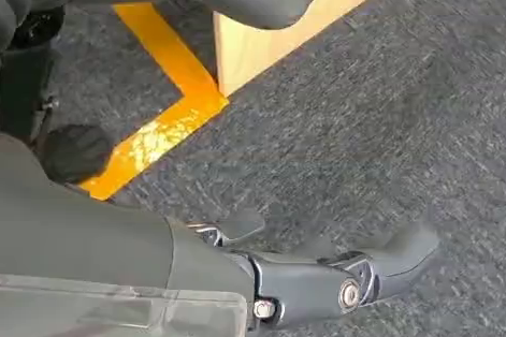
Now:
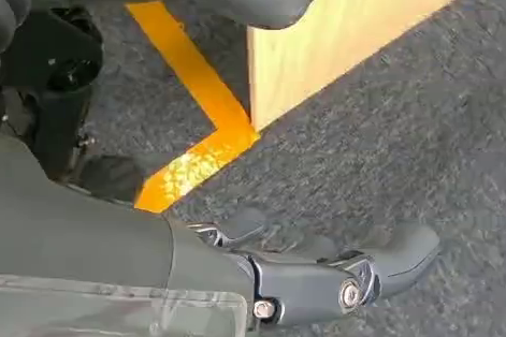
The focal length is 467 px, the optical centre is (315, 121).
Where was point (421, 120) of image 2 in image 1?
[387, 82]
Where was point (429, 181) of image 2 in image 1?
[396, 141]
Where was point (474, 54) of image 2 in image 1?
[436, 16]
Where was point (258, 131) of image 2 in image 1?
[226, 96]
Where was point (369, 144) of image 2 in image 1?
[336, 106]
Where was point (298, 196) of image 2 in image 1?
[268, 160]
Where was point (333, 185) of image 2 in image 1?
[303, 147]
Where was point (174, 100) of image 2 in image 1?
[139, 68]
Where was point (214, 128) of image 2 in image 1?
[181, 94]
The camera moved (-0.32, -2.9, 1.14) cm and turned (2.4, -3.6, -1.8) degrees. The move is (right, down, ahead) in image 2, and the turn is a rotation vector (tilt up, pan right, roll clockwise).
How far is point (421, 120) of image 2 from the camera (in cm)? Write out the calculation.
In image 1: (387, 82)
Lens distortion: small
Without the rotation = (387, 82) rotated by (-2.4, 3.6, 1.8) degrees = (418, 104)
Shift in y = 104 - 120 = -16 px
Pixels from centre = 104 - 121 = -17 px
Depth = (focal length × move down - pixels from centre × move ahead) / shift = (467 × (-2.9) - (-17) × 1.14) / (-16) = (-1354.3 - (-19.38)) / (-16) = -1334.92 / (-16) = 83.4 cm
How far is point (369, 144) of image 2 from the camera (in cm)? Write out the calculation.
In image 1: (336, 106)
Lens distortion: small
Without the rotation = (336, 106) rotated by (-2.4, 3.6, 1.8) degrees = (366, 127)
Shift in y = 127 - 144 = -17 px
Pixels from centre = 127 - 121 = 6 px
Depth = (focal length × move down - pixels from centre × move ahead) / shift = (467 × (-2.9) - 6 × 1.14) / (-17) = (-1354.3 - 6.84) / (-17) = -1361.14 / (-17) = 80.1 cm
